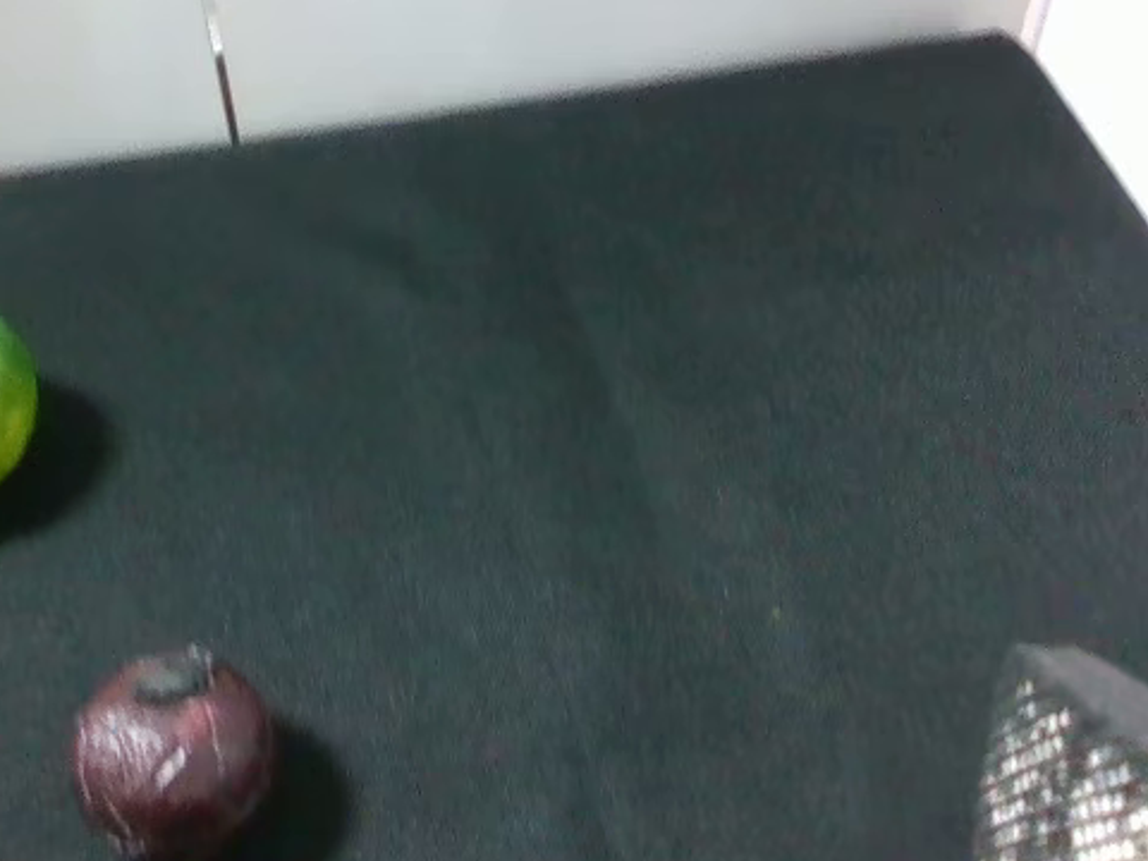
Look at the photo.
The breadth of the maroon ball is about 2.2 inches.
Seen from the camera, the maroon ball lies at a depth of 15.8 inches.
